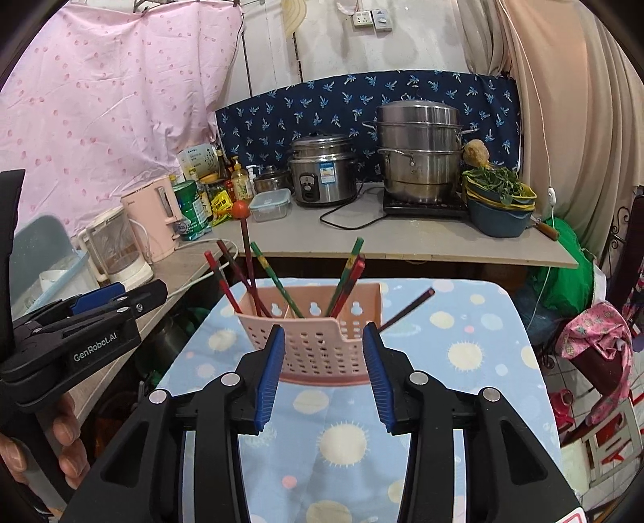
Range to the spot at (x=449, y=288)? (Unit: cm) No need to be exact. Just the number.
50
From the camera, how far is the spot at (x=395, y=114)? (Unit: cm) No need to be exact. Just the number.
61
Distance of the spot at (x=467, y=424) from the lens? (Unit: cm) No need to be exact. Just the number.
6
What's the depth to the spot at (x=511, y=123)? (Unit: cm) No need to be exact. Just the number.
66
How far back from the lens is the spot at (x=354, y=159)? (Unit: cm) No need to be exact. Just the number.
85
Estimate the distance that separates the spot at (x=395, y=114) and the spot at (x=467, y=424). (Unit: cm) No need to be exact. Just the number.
76
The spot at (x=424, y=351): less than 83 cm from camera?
yes
